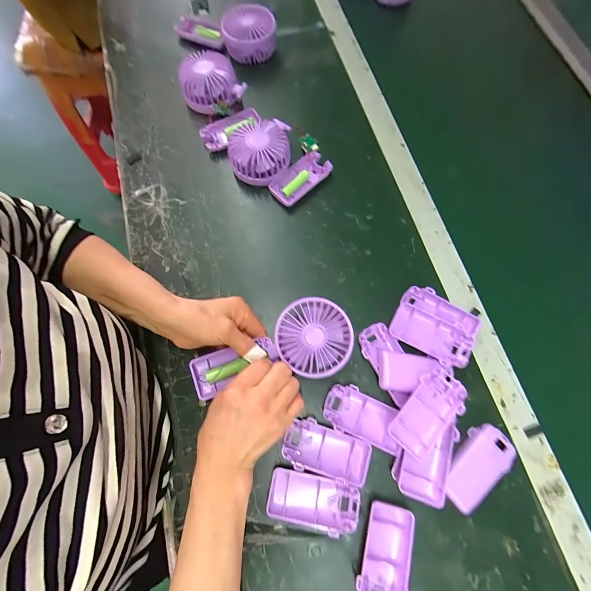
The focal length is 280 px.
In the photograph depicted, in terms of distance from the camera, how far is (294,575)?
0.939 feet

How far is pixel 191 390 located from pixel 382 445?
0.229m

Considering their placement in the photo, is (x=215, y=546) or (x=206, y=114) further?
(x=206, y=114)

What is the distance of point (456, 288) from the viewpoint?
0.385 m

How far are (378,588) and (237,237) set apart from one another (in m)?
0.426

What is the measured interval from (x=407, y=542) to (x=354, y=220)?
378 mm

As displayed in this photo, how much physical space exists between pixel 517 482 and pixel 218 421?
334 mm

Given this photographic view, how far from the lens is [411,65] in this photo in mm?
781

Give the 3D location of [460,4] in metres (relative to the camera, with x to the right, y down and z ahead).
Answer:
(0.392, -0.692, 0.668)

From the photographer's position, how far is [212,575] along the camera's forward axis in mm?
205

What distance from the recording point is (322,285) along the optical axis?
38.0cm

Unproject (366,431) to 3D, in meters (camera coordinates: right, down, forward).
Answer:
(0.082, 0.156, 0.322)

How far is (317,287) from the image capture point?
1.249 feet

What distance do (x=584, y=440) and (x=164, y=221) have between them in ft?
2.522

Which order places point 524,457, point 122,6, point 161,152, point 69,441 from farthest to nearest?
point 122,6, point 161,152, point 524,457, point 69,441

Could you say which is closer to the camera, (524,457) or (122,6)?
(524,457)

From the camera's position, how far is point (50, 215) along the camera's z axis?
31.6 centimetres

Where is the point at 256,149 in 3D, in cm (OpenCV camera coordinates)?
(-5.3, -20.1, 38.9)

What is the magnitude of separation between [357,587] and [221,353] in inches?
10.50

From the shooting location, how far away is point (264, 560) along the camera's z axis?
11.38 inches

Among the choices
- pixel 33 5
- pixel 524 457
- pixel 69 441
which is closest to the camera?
pixel 69 441

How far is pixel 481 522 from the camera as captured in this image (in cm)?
30.5

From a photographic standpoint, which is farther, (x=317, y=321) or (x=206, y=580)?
(x=317, y=321)
